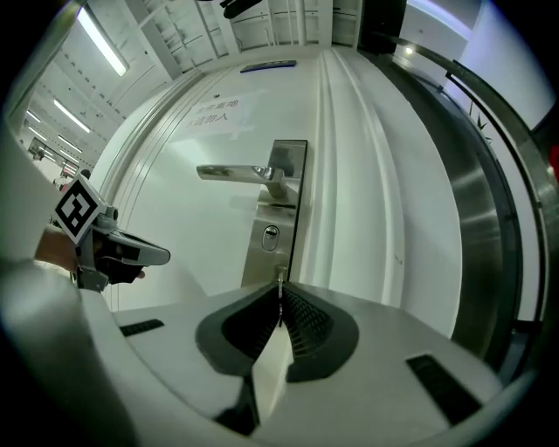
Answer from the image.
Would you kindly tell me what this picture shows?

A wide-angle view from a gripper shows a white door with a metal handle and lock plate, with another gripper-like device bearing a black-and-white square marker held at the left.

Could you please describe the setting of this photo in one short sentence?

It is an indoor space with pale walls and an exposed white ceiling.

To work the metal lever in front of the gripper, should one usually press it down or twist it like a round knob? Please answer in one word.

Press

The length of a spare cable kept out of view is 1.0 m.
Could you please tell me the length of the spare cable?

It is 1.0 m.

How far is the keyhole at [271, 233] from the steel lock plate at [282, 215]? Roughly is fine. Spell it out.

Three centimetres.

